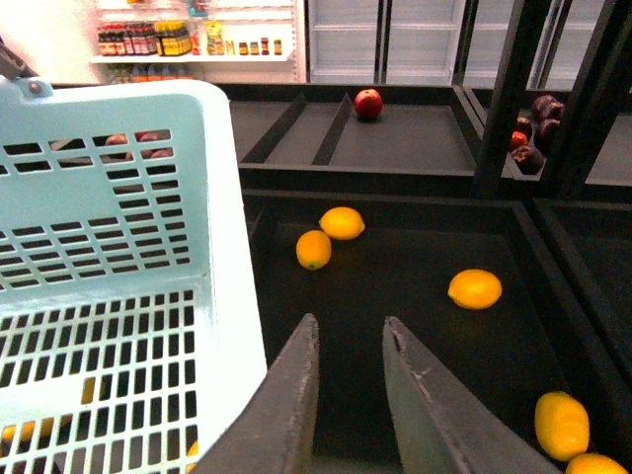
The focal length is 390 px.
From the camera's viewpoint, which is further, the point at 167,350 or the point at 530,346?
the point at 530,346

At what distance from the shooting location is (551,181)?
0.827m

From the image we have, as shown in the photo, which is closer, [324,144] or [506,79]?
[506,79]

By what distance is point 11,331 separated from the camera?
1.137 feet

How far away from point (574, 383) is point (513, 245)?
311mm

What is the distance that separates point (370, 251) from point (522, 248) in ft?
0.939

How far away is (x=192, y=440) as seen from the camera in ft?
0.980

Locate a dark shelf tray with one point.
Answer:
(415,268)

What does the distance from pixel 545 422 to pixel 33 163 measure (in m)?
0.591

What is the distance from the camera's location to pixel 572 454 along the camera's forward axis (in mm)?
440

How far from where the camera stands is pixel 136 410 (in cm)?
30.8

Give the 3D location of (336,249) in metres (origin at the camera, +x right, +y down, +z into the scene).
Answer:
(0.041, 0.015, 0.805)

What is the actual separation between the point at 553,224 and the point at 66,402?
2.620 ft

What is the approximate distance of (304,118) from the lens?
1413 millimetres

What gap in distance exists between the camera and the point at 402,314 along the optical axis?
663 millimetres

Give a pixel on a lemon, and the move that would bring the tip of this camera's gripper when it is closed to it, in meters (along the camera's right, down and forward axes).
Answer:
[474, 288], offset (0.254, 0.055, 0.548)

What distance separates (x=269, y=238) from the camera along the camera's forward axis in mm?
827

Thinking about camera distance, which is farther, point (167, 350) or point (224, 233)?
point (167, 350)

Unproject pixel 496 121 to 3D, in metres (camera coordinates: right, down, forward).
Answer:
(0.347, -0.231, 0.753)
